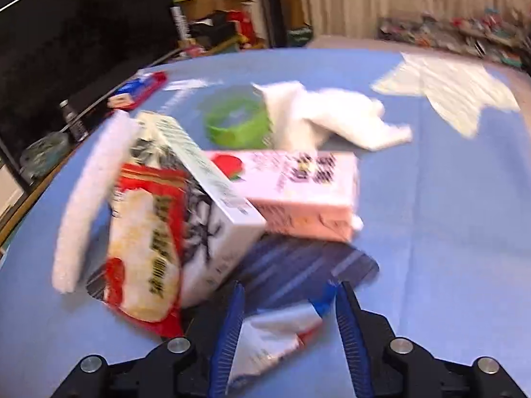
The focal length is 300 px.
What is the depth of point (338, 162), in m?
0.198
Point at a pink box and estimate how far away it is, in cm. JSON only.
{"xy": [306, 194], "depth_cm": 18.4}
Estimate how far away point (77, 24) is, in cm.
108.2
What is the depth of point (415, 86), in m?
0.324
